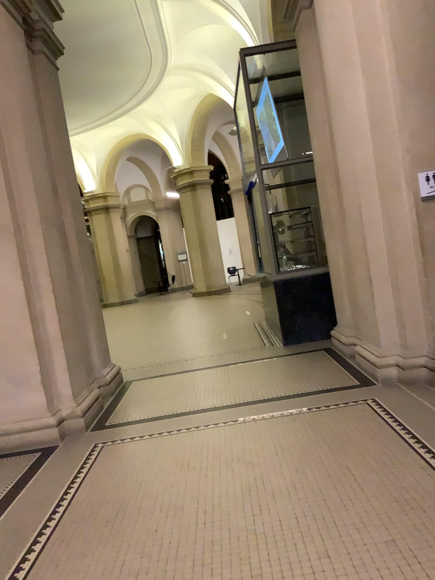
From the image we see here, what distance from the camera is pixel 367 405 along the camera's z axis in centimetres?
390

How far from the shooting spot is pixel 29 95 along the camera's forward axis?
473 cm

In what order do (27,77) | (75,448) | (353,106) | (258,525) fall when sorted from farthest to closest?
1. (27,77)
2. (353,106)
3. (75,448)
4. (258,525)

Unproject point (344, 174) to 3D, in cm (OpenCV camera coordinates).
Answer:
(123, -105, 465)

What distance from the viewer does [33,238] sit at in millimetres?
4348

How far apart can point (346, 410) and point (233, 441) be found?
97cm

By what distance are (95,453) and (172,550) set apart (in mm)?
1629

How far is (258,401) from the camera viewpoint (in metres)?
4.47

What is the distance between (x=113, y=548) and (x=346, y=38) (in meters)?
4.36

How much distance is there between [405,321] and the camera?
14.3ft

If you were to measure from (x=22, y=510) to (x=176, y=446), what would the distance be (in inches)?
44.9

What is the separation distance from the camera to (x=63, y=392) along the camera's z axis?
448 cm

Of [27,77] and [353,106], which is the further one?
[27,77]

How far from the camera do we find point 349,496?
2615mm

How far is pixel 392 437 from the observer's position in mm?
3256

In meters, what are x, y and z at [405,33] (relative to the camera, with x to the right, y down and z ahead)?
(1.59, -2.10, 4.07)

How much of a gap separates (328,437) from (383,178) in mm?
2314

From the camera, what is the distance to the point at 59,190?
4980mm

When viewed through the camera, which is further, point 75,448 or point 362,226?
point 362,226

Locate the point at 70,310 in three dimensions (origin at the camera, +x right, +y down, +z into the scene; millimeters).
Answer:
(-1464, 268, 4836)

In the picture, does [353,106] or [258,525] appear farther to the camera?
[353,106]

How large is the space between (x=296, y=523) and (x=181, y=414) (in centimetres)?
211

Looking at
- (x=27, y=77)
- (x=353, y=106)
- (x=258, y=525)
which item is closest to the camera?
(x=258, y=525)
